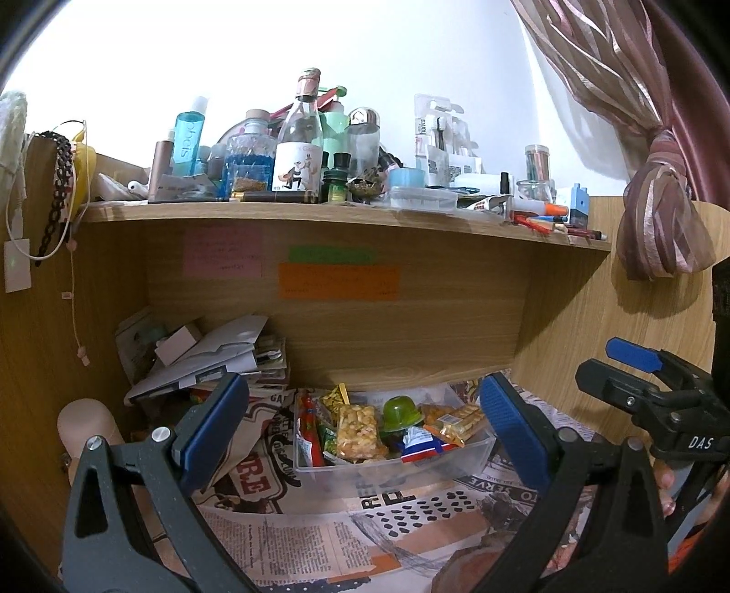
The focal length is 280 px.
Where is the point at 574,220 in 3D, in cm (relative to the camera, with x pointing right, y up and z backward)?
(35.9, 12.8, -37.1)

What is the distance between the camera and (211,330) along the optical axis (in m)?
0.445

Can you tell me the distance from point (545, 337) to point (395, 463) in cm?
42.2

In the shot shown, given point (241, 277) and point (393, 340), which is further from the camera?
point (393, 340)

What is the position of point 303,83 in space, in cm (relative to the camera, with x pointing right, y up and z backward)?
(-6.9, 23.5, -24.2)

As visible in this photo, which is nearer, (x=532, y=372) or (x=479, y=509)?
(x=479, y=509)

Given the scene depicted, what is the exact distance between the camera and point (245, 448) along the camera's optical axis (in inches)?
12.81

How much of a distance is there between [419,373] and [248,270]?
0.384 meters

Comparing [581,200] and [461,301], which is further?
[461,301]

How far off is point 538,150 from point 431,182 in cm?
26.9

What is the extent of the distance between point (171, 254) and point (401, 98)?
1.664ft

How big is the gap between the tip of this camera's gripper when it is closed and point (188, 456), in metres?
0.089

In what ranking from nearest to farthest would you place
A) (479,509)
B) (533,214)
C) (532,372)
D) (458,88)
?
(479,509), (533,214), (458,88), (532,372)

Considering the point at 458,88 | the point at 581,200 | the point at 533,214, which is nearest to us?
the point at 533,214

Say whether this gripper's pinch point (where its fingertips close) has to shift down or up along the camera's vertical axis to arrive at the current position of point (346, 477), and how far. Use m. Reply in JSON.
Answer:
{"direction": "down", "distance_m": 0.176}

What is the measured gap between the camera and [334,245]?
1.515ft

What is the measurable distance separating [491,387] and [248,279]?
428 millimetres

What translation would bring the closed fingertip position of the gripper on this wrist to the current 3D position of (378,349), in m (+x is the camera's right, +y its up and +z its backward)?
(0.026, -0.068, -0.392)

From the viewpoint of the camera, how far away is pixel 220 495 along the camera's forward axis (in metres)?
0.247

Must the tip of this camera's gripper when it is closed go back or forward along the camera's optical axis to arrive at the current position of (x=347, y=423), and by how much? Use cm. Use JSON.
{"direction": "forward", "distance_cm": 17.7}

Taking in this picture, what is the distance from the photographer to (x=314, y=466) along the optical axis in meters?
0.278

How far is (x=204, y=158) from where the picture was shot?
0.329 metres

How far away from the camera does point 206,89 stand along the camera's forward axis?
0.353 m

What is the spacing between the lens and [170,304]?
41.7cm

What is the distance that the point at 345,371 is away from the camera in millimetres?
518

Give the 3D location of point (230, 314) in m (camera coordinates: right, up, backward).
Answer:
(-0.235, -0.035, -0.449)

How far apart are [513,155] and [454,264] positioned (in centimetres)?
29.7
